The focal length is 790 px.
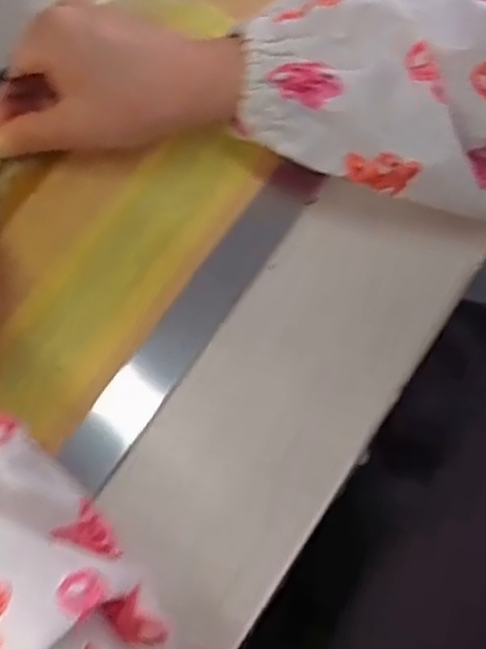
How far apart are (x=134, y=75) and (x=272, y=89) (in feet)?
0.193

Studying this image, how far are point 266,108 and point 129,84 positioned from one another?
5.9 centimetres

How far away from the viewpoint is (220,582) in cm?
34.1

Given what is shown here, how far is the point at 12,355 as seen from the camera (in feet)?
1.128

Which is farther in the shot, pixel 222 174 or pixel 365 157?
pixel 222 174

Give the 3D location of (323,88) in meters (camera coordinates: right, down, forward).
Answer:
(0.033, -0.096, 0.320)

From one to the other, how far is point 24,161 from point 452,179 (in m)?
0.193

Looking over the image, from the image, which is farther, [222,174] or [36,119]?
[222,174]

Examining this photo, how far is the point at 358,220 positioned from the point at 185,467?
13.7 cm

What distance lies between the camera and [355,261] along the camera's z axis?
14.75 inches

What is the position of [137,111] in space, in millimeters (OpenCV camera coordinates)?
(-45, -92, 332)

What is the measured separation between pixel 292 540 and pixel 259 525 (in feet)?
0.045

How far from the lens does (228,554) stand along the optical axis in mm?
342

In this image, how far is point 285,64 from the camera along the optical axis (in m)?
0.319

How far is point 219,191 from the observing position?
373 millimetres

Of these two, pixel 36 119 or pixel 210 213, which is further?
pixel 210 213

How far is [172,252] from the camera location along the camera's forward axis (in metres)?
0.366

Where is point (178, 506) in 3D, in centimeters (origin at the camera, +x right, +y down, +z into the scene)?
(-2.8, 7.2, 34.3)

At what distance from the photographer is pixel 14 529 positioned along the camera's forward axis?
0.914ft

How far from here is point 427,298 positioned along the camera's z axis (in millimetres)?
372

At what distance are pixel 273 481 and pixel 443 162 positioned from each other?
0.148 m
